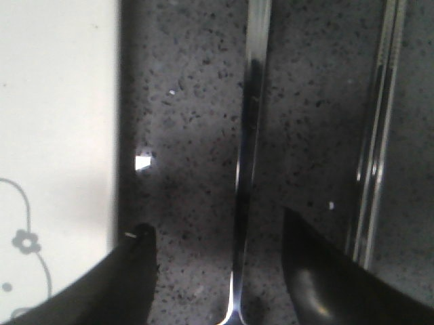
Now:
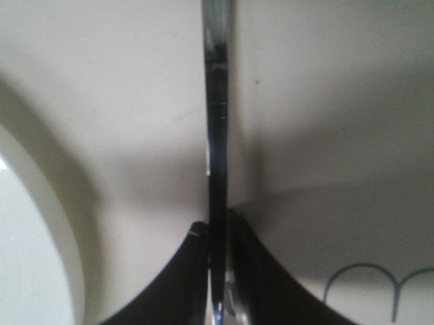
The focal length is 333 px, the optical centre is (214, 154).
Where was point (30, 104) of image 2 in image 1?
out of view
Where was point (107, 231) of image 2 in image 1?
out of view
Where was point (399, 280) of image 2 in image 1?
out of view
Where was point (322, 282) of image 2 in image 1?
out of view
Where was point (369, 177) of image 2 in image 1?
out of view
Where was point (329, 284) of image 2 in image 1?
out of view
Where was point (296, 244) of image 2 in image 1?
out of view
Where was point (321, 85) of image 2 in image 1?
out of view
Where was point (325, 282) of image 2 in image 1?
out of view
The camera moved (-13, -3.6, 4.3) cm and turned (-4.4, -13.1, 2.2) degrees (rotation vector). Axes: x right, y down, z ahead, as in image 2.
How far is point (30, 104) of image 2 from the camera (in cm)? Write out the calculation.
In image 1: out of view, so can't triangulate
Depth: about 12.7 cm
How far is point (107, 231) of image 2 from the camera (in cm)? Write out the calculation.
In image 1: out of view, so can't triangulate
Depth: about 13.6 cm
